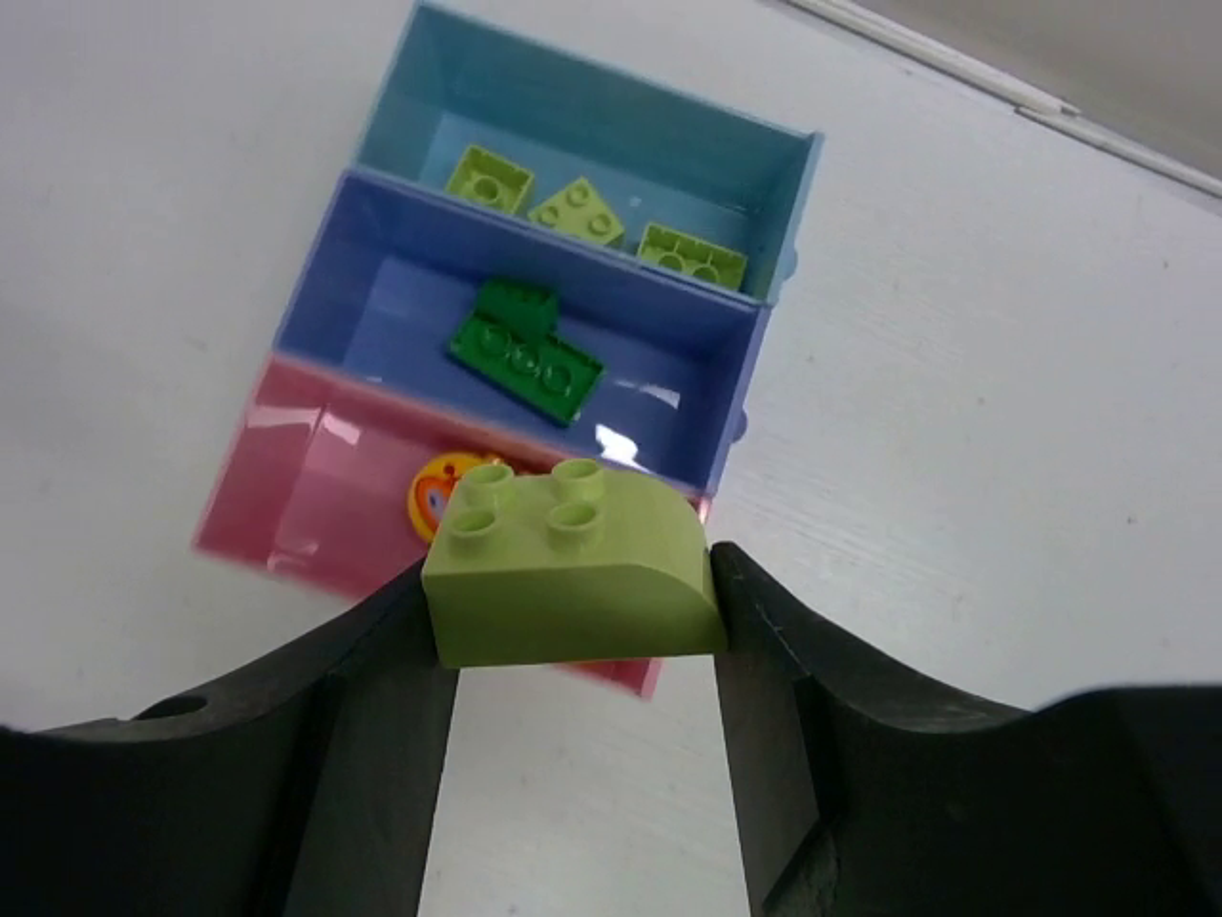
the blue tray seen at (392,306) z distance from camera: 13.4 inches
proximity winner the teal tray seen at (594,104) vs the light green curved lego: the light green curved lego
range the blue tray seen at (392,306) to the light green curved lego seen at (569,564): 10.2 inches
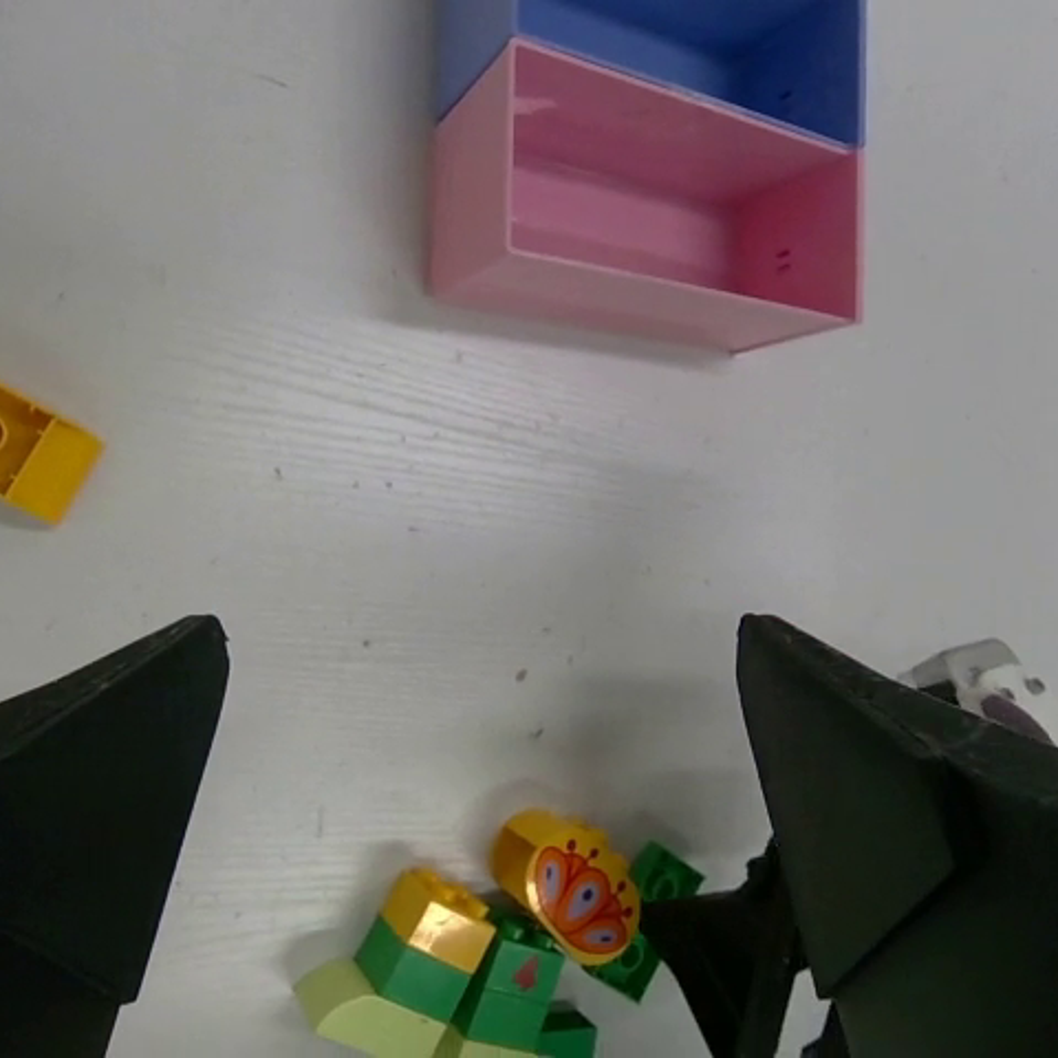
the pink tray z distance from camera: 15.6 inches
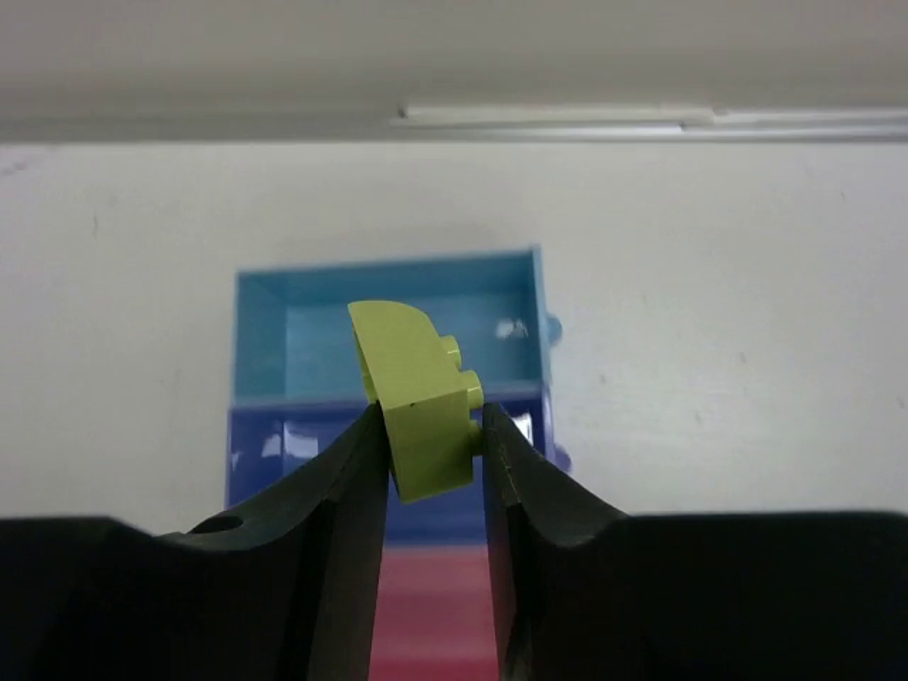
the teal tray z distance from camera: 12.4 inches
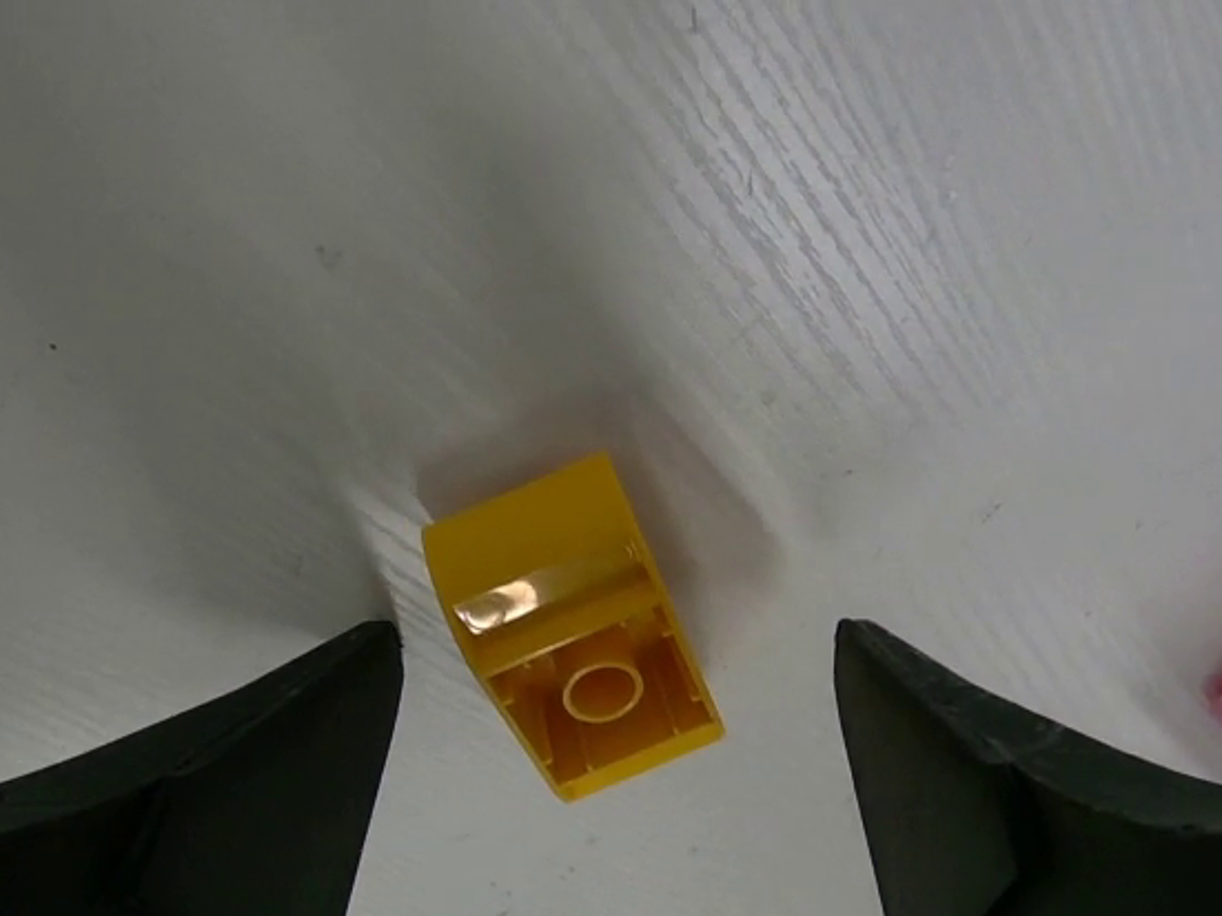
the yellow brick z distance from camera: 5.1 inches
